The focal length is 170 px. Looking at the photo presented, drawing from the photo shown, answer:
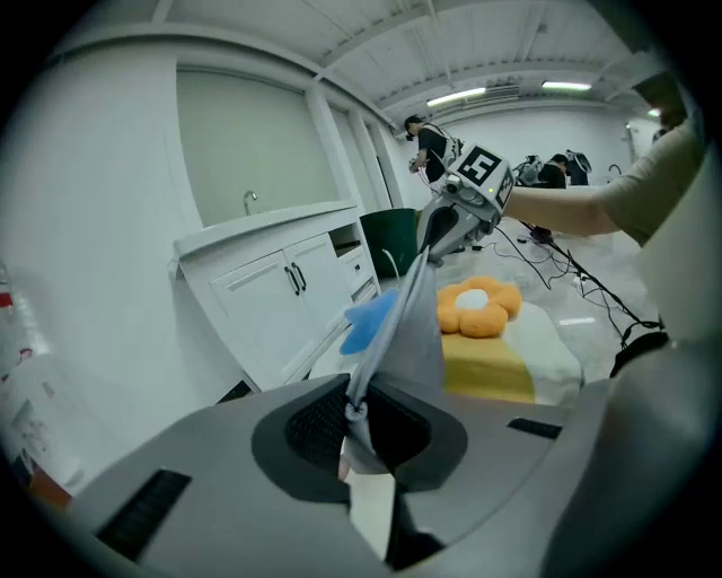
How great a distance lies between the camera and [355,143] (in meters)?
2.226

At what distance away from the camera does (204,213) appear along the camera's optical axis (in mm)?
755

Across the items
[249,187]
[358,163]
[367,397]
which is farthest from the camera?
[358,163]

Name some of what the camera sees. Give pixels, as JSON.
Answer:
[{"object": "green bin", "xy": [395, 238]}, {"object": "shorts", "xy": [411, 329]}]

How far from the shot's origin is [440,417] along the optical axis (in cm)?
5.6

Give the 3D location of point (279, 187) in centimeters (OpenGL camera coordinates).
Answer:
(-64.3, 83.8, -121.8)

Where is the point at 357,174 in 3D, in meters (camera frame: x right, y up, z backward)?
(0.001, 1.749, -2.309)

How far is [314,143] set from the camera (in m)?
1.534

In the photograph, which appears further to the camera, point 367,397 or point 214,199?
point 214,199

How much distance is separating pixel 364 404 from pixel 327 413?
0.082 feet

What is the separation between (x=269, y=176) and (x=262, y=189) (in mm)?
143

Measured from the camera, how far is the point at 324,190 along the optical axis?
1725 millimetres

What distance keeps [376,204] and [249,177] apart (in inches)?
83.58

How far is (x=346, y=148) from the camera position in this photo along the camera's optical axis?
2062mm

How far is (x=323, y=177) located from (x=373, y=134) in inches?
80.08

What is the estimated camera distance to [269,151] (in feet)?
3.564

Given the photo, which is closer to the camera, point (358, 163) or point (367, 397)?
point (367, 397)

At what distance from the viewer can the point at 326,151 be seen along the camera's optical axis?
1.607m
